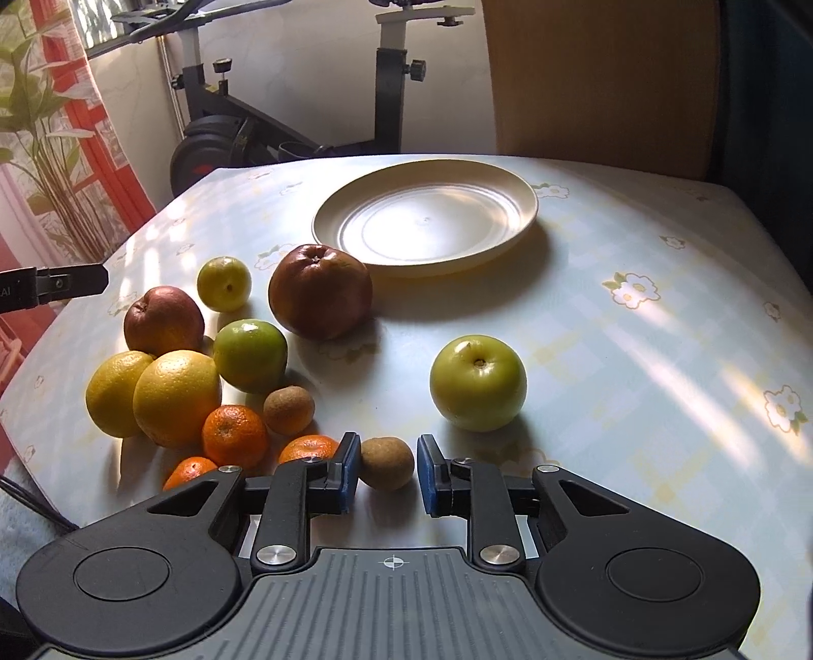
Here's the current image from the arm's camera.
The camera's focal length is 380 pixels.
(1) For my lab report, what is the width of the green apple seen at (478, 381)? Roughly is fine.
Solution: 46 mm.
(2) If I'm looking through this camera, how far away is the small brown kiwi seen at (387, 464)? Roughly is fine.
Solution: 137 mm.
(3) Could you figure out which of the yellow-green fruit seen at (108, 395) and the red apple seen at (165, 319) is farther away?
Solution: The red apple.
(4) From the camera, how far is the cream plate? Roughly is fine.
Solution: 329 mm.
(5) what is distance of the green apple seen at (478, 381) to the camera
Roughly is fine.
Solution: 164 mm.
